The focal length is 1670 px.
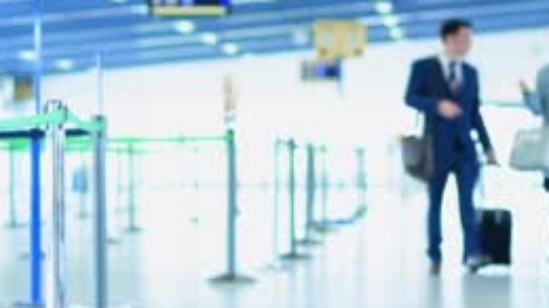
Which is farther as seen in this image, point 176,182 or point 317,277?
point 176,182

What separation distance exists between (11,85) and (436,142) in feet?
123

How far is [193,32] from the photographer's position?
39.1m

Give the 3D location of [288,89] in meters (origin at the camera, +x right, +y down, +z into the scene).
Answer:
(0.38, -1.78, 46.03)

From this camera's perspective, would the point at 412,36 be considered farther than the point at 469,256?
Yes

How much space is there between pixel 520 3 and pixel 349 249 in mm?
25646

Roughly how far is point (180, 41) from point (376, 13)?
559cm

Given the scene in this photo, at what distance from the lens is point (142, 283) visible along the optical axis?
993 centimetres

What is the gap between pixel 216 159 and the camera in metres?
44.5

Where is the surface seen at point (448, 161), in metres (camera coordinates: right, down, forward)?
(1.08, 0.05, 10.36)

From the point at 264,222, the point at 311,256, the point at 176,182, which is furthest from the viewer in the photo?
the point at 176,182

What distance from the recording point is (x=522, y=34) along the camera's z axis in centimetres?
4418

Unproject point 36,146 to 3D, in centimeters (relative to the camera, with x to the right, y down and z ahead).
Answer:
(-135, -4, 949)

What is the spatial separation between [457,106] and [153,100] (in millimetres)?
36515

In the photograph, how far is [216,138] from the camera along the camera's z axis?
1246 cm

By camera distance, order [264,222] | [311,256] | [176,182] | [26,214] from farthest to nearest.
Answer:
[176,182]
[26,214]
[264,222]
[311,256]

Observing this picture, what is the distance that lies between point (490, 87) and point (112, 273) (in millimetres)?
33848

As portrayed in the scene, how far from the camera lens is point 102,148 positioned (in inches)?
273

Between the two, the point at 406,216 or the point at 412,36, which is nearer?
the point at 406,216

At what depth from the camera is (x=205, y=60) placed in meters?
46.2

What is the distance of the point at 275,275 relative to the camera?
10.6m

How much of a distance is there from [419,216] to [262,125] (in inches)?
897

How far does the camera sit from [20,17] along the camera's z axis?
1249 inches
